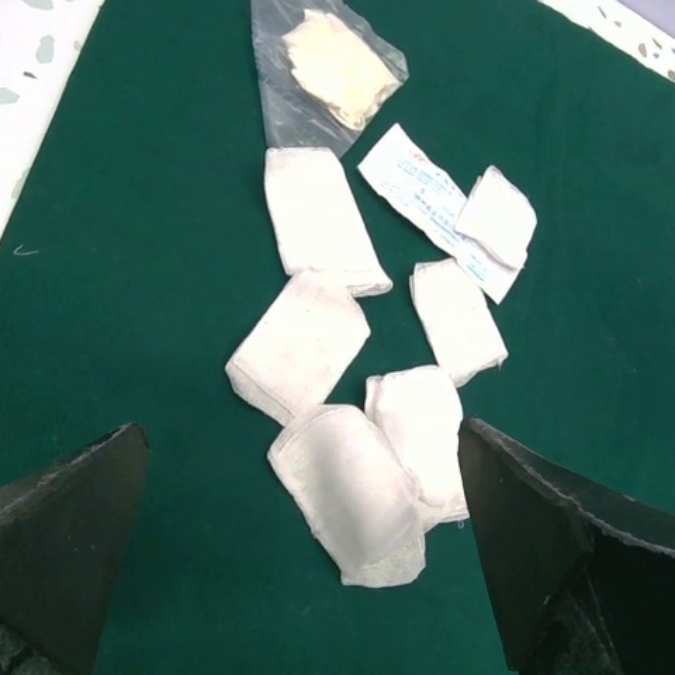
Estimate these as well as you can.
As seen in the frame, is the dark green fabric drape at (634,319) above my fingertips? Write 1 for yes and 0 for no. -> 1
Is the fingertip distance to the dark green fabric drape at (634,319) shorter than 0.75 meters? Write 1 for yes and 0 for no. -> 1
